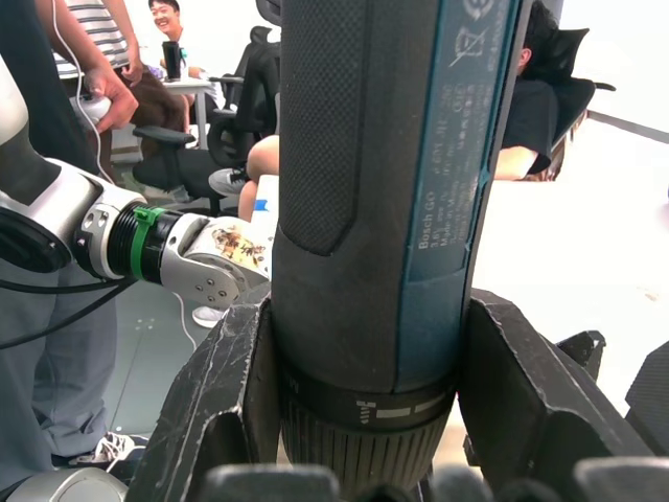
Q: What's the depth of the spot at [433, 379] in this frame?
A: 7.3cm
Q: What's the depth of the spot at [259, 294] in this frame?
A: 8.1cm
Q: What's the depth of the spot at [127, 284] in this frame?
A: 31.1cm
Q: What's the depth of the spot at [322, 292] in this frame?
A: 6.6cm
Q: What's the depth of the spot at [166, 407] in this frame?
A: 6.0cm
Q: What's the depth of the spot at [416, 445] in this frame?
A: 7.8cm
